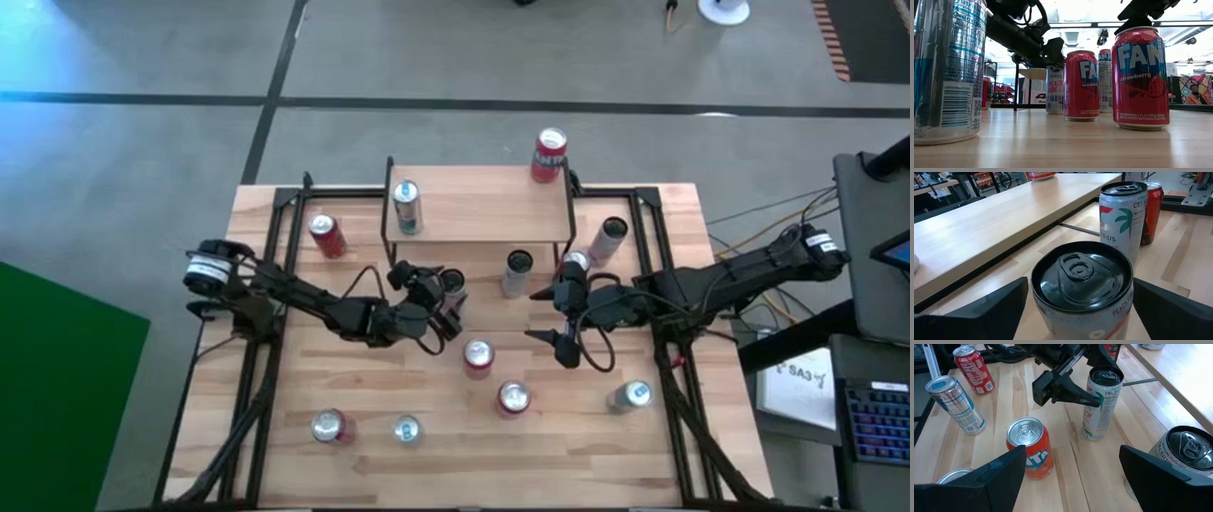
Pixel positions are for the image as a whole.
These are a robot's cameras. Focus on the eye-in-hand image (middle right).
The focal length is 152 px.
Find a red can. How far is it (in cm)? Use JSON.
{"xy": [1152, 211], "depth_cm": 27.5}
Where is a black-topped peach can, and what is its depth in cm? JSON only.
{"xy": [1082, 290], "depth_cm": 7.3}
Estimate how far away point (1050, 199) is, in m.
0.224
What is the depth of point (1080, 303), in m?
0.068
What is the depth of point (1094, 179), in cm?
27.5
